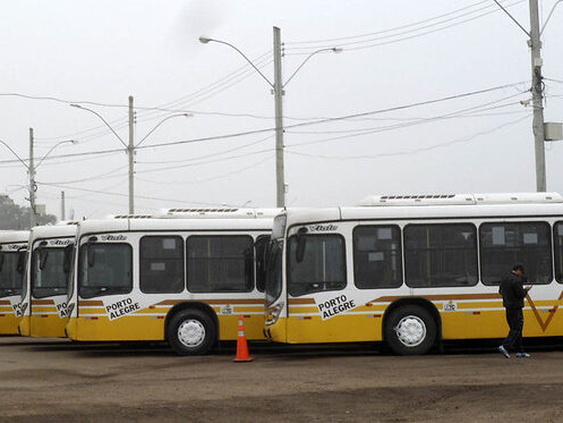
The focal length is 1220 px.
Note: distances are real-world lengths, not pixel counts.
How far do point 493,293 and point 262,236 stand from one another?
183 inches

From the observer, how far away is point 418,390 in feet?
50.2

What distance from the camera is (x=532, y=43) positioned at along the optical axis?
28704 millimetres

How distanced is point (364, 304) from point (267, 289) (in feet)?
6.29

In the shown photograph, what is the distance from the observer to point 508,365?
1900 cm

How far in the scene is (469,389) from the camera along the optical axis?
50.4ft

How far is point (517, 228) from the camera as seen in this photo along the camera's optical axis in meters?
22.1

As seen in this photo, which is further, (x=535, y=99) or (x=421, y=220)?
(x=535, y=99)

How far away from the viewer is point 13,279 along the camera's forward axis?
29.7 meters

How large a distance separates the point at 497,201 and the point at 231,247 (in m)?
5.10

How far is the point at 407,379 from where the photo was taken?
663 inches

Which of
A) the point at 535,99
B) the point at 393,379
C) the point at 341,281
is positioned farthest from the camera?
the point at 535,99

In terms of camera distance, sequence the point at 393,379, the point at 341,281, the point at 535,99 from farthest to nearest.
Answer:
the point at 535,99 > the point at 341,281 > the point at 393,379

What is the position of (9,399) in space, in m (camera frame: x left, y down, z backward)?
(3.34, 2.31, -14.97)

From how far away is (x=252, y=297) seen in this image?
76.6 feet

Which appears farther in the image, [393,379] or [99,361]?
[99,361]

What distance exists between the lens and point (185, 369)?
19.9 meters

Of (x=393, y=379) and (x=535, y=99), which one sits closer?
(x=393, y=379)

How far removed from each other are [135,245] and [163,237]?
0.58m

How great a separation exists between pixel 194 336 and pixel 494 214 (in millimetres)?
6006

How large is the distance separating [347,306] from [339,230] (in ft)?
4.41

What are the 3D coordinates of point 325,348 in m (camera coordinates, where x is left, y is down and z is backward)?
(-0.91, 2.84, -25.35)

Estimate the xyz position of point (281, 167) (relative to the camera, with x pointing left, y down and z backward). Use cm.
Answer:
(0, -120, -3313)
